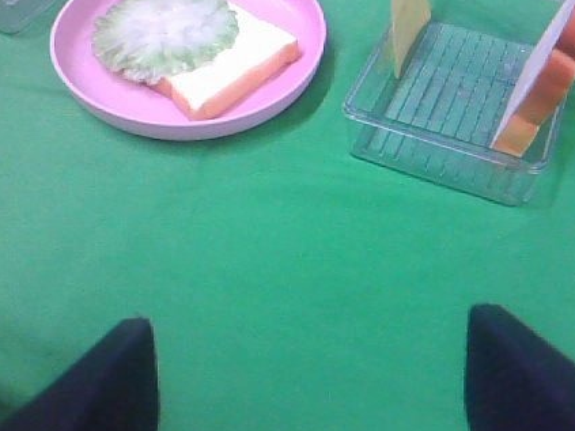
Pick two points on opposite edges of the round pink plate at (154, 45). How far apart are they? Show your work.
Physical size ≈ 20.1 cm
Opposite edges: (50, 45), (324, 45)
Size in pixels = 324 - 50 = 274 px
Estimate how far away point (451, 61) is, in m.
0.539
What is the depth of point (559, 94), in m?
0.408
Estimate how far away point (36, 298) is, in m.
0.402
